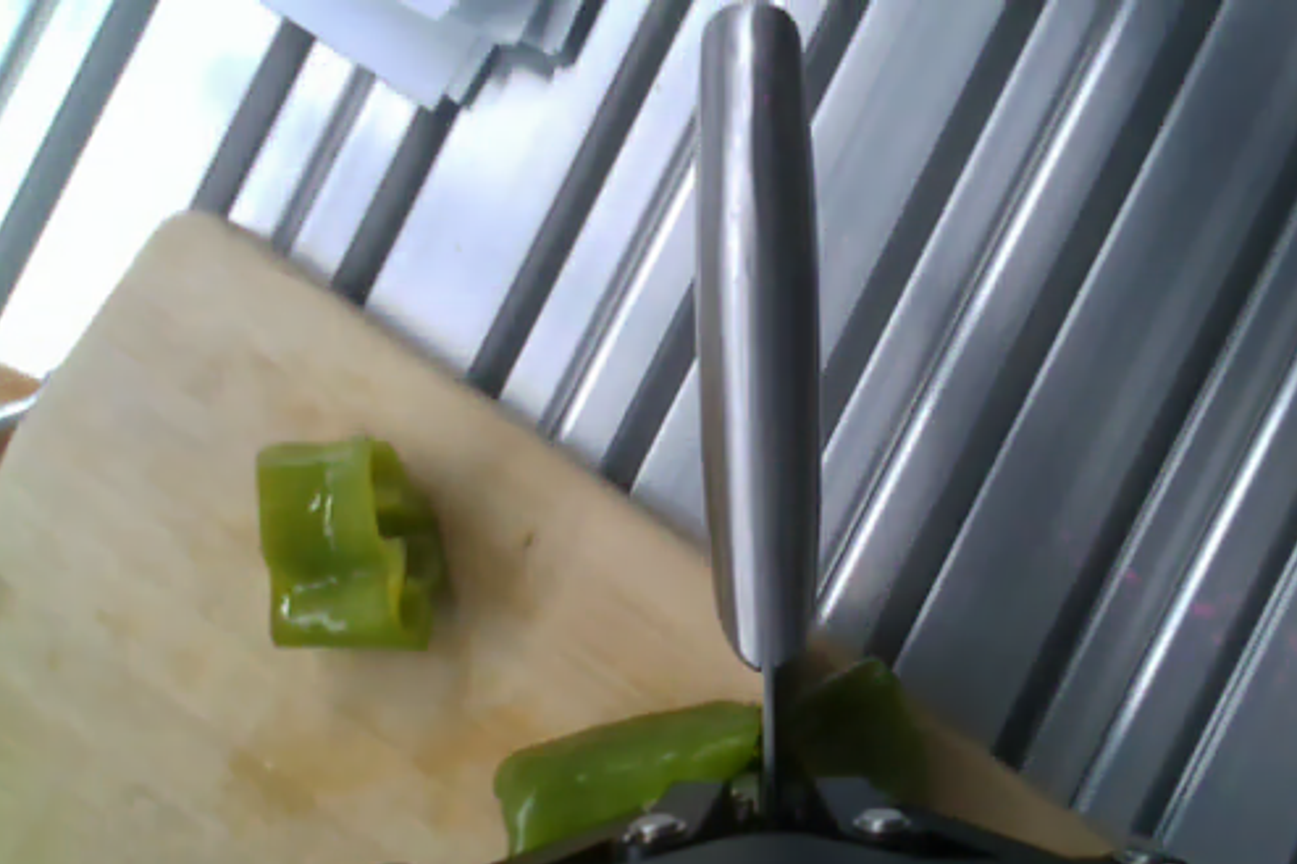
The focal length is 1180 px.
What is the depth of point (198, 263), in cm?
27.7
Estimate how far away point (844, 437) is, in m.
0.297
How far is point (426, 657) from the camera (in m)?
0.276
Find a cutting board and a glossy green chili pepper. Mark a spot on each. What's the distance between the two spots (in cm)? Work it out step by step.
Cutting board: pixel (192, 770), depth ≈ 27.7 cm
Glossy green chili pepper: pixel (350, 539), depth ≈ 25.5 cm
Gap in the image plane ≈ 7.1 cm
Depth gap = 27.7 - 25.5 = 2.2 cm
Distance = √(gap in the image plane² + depth gap²) = √(7.1² + 2.2²) = 7.4 cm
